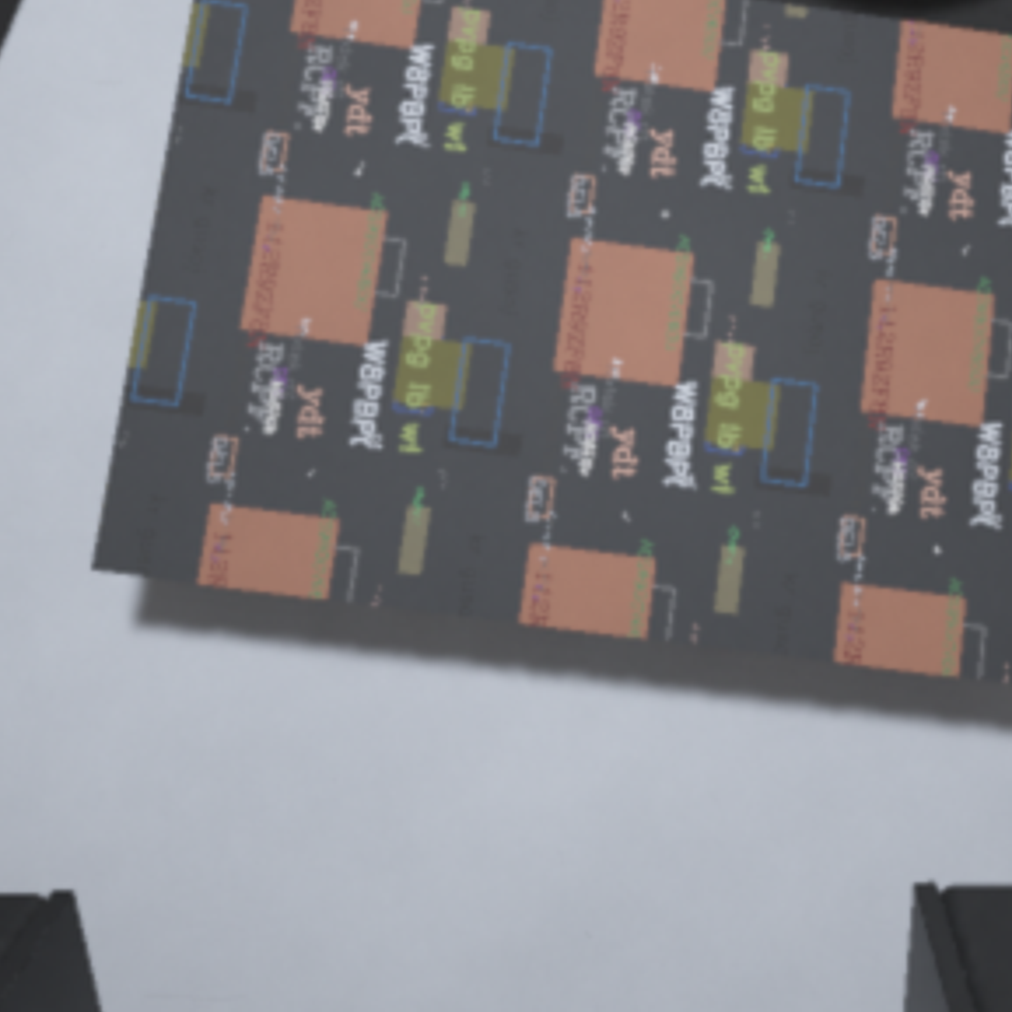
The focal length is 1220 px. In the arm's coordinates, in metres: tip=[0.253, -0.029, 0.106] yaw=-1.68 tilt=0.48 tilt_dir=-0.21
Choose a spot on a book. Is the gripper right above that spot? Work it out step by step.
Book: at (628, 313)
Where the gripper would land: (566, 744)
Offset right in the picture: about 0.014 m
Offset up in the picture: about 0.092 m
Picture right, in the arm's axes = (cos(yaw), sin(yaw)) = (cos(-1.68), sin(-1.68)) = (-0.109, -0.994)
Picture up, in the arm's axes = (-sin(yaw), cos(yaw)) = (0.994, -0.109)
Move = offset right * picture right + offset up * picture up = 0.014 * (-0.109, -0.994) + 0.092 * (0.994, -0.109) = (0.090, -0.024) m
Target = tip + move = (0.253, -0.029) + (0.090, -0.024) = (0.343, -0.053) m
Length of the move = sqrt(0.090^2 + (-0.024)^2) = 0.093 m
Lined up (within 0.02 m)? 0.093 >= 0.02, so no
